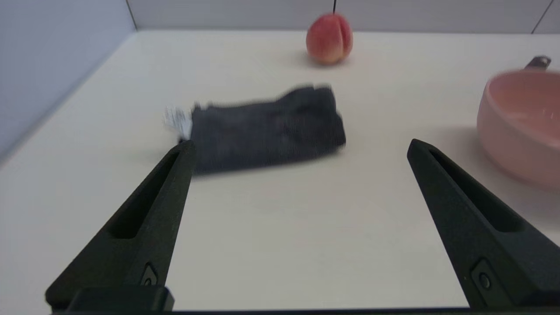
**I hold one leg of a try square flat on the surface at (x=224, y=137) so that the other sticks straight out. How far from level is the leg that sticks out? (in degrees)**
79

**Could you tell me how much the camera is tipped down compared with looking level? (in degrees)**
45

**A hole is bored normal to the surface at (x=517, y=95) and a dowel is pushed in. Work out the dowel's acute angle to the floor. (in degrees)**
16

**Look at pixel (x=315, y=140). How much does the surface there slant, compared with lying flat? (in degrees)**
47

